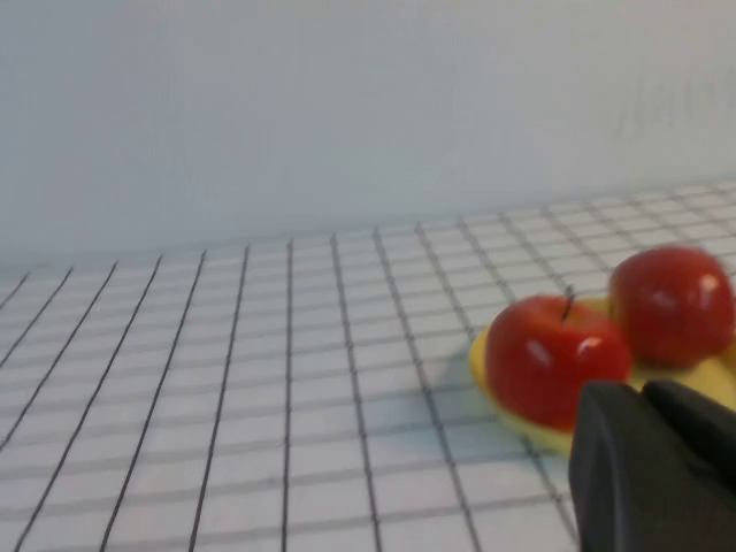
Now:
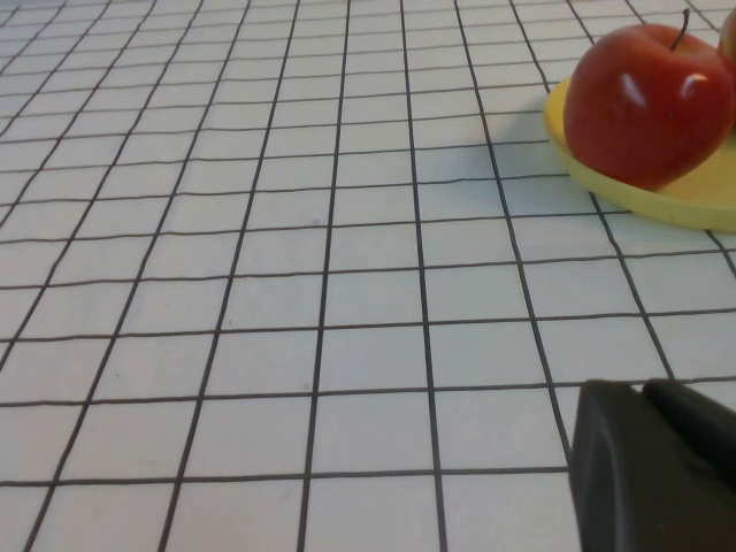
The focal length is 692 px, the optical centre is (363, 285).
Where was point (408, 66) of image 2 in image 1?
[348, 319]
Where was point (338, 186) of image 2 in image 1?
[292, 445]
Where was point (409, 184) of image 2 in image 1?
[357, 436]
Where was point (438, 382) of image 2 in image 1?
out of view
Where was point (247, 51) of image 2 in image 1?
[201, 313]
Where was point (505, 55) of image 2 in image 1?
[431, 305]
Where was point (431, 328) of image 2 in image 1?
out of view
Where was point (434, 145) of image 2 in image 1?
[375, 394]
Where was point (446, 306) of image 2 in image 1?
out of view
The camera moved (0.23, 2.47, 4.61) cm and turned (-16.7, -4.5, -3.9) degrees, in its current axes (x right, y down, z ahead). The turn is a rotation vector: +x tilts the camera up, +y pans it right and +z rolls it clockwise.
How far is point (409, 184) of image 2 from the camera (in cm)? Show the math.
Same point in image 1: (357, 436)
Lens distortion: small
With the camera's turn undone = (357, 436) rotated by (16.7, 4.5, 3.9) degrees = (408, 233)
Disparity in y = 233 − 184 = 49 px
Pixels from centre = 233 − 285 = -52 px
Depth = (focal length × move down − pixels from centre × move ahead) ÷ disparity = (692 × 2.47 − (-52) × 4.61) ÷ 49 = (1709.24 − (-239.72)) ÷ 49 = 1948.96 ÷ 49 = 39.8 cm
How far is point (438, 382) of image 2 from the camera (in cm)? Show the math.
Same point in image 1: out of view, so can't triangulate
Estimated depth ≈ 28.8 cm
